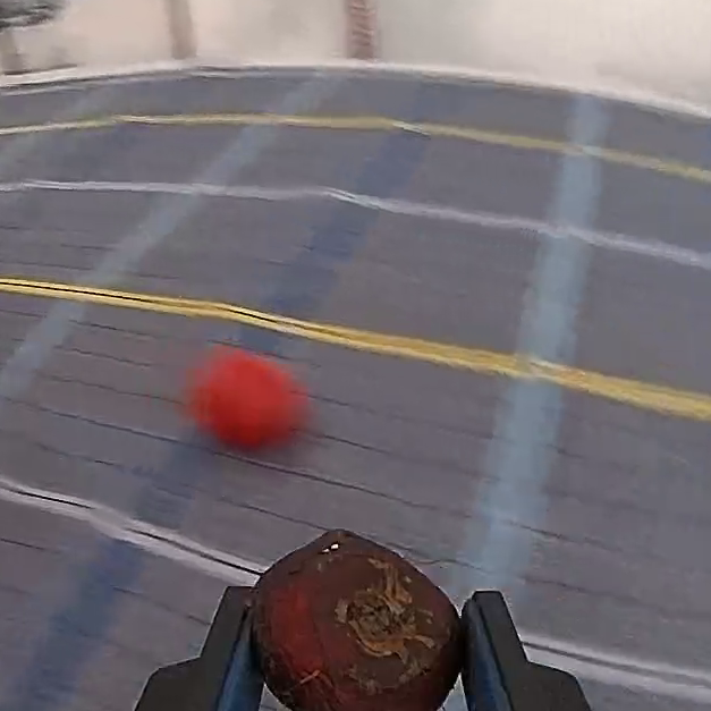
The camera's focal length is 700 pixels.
- What does the red fruit at (244, 395) measure across in mm?
= 38
- How wide is the dark brown wrinkled fruit at (357, 641), so I know how far to open the claw in mm?
= 35
- Which one is more in the foreground, the red fruit at (244, 395) or the dark brown wrinkled fruit at (357, 641)?
= dark brown wrinkled fruit
